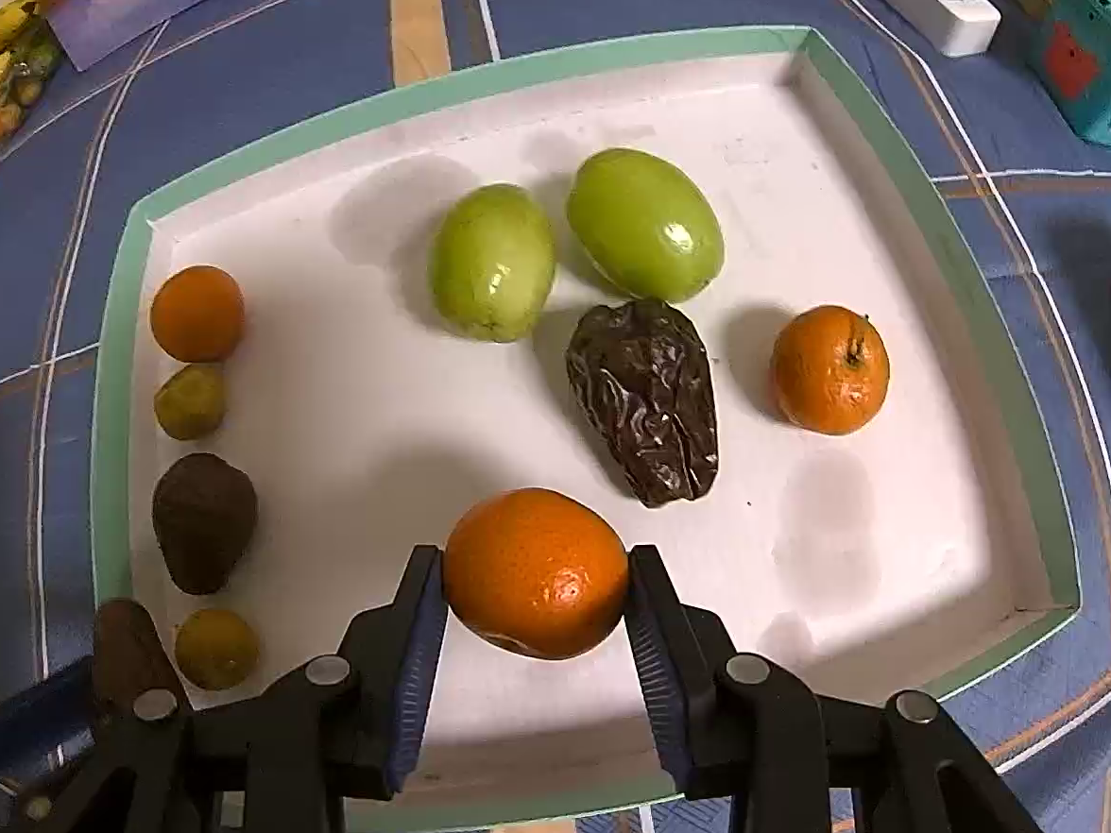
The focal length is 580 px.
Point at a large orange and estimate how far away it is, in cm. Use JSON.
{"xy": [538, 571], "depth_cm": 9.8}
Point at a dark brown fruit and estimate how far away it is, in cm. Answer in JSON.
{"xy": [203, 520], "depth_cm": 14.2}
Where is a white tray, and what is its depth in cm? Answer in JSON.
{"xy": [939, 221], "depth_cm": 14.3}
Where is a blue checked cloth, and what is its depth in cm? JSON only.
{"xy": [305, 76], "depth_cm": 22.7}
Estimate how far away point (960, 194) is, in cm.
17.1
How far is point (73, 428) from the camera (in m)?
0.192
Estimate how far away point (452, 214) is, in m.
0.153
